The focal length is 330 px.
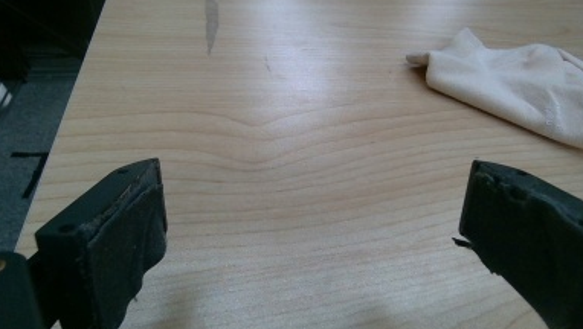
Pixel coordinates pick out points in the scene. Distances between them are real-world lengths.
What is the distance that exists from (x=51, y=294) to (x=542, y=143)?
0.741ft

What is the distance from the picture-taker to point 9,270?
0.180 ft

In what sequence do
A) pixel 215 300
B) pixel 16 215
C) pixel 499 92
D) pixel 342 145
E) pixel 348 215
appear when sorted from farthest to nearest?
pixel 16 215 > pixel 499 92 > pixel 342 145 > pixel 348 215 > pixel 215 300

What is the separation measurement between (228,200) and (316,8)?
0.19m

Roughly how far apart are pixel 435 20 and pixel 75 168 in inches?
10.92

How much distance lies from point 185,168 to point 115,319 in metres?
0.08

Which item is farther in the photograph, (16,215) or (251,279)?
(16,215)

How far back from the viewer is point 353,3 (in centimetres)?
27.5

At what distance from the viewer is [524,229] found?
7.6 cm

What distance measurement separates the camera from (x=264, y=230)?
0.13 metres

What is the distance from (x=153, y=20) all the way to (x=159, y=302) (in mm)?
189

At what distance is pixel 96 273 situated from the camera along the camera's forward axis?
6.1cm

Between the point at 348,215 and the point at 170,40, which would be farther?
the point at 170,40

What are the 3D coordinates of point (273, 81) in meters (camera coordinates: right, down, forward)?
(-0.010, -0.048, 0.192)

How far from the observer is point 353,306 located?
115 millimetres

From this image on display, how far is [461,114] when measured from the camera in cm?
19.5

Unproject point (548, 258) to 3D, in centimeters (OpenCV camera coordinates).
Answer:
(5.4, 2.0, 7.1)

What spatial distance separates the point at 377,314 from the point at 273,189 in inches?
2.46

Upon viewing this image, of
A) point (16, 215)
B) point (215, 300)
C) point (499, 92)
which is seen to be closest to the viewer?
point (215, 300)

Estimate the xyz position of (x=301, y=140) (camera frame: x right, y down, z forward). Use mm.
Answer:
(5, -12, 164)

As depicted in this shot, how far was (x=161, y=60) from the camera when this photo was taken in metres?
0.19

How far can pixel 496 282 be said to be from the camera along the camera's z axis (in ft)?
0.42

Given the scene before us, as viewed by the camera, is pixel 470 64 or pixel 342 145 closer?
pixel 342 145
